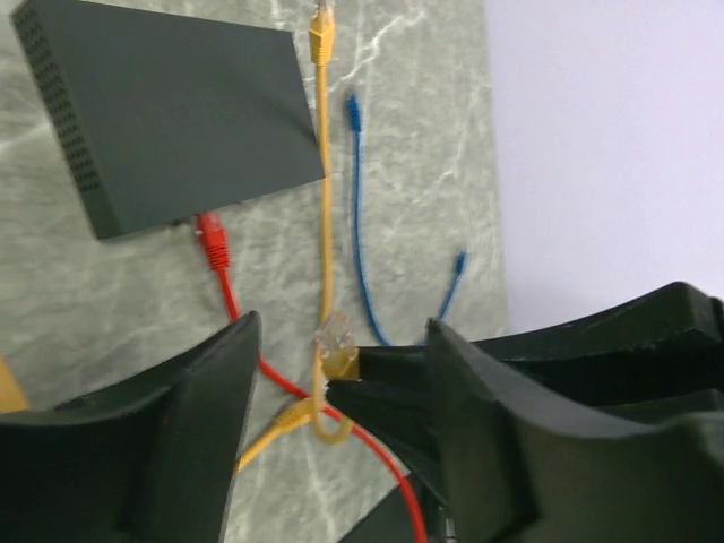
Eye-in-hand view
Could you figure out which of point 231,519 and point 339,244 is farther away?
point 339,244
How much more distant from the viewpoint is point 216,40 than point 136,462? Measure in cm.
17.4
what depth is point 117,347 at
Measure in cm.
21.8
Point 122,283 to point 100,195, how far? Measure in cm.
4.8
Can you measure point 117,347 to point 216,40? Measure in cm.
17.4
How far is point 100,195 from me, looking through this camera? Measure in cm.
19.4
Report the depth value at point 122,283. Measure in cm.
22.1
